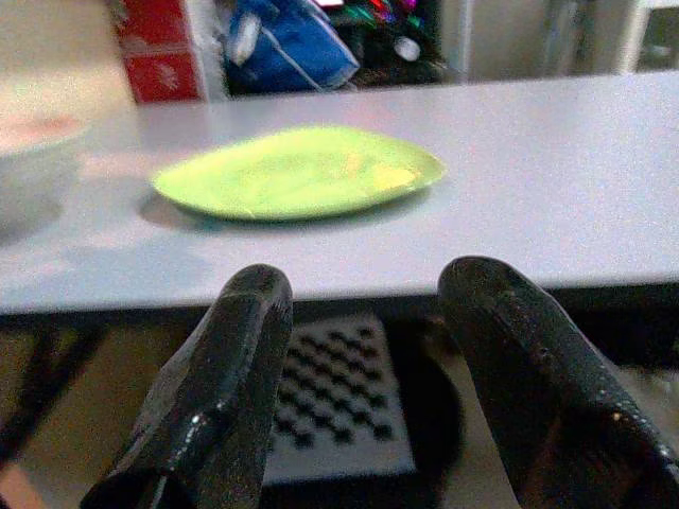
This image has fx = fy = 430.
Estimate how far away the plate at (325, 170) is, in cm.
32.4
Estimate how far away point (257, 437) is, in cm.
7.1
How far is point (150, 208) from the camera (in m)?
0.314
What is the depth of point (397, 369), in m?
0.795
